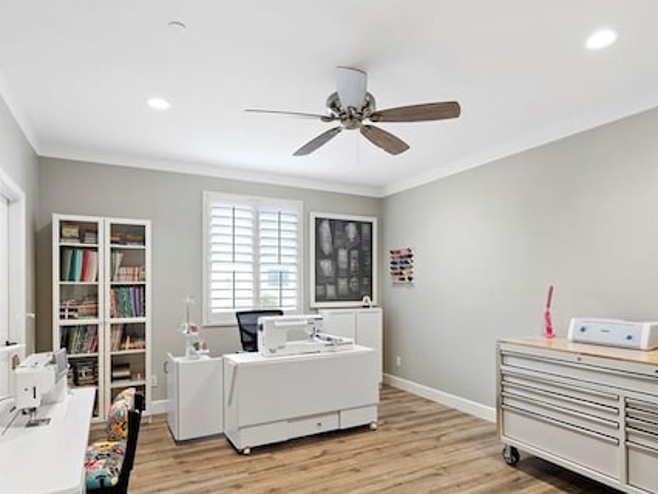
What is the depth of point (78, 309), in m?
3.987
